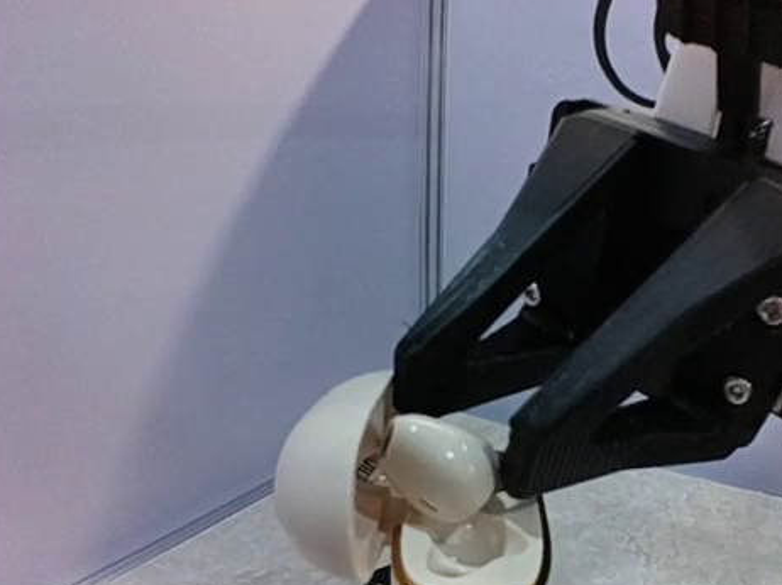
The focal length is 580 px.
How wide should I open the fingers to get around the white earbud? -> 17 millimetres
Range to the white earbud? -> 83 millimetres
